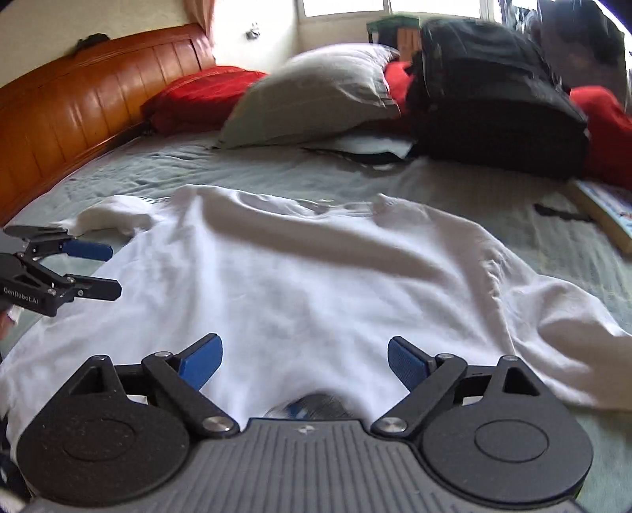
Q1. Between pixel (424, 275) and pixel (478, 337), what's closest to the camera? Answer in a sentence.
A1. From the camera's viewpoint, the closer of pixel (424, 275) and pixel (478, 337) is pixel (478, 337).

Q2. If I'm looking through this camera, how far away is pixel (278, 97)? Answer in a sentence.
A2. The distance from the camera to pixel (278, 97) is 59.1cm.

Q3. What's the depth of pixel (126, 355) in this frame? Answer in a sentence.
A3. Measured from the camera, pixel (126, 355) is 21.3cm away.

